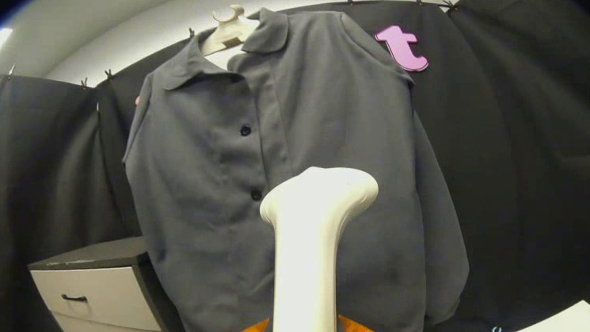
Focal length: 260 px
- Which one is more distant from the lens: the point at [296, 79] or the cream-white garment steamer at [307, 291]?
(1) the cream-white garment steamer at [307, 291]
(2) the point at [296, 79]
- (2)
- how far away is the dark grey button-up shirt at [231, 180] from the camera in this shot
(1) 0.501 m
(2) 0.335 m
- (2)
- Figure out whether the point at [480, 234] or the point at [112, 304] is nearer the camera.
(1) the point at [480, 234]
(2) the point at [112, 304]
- (2)
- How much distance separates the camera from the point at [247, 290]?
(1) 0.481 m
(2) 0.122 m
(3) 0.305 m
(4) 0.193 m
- (3)
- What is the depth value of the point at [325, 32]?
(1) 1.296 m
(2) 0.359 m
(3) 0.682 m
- (2)
